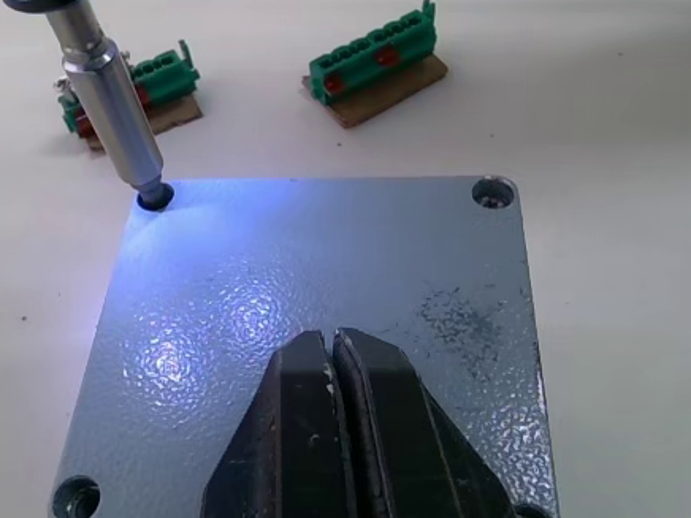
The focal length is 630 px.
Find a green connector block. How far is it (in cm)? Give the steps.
Position in the image: (401, 41)
Endpoints: (312, 88), (433, 24)
Size in the image = √((433 - 312)² + (88 - 24)²) = 137 px
Actual size ≈ 4.8 cm
Depth = focal length · actual size / size in the image = 630 · 4.8 / 137 = 22.1 cm
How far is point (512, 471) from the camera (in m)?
0.09
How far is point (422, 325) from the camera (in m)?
0.11
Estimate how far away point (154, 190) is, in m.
0.13
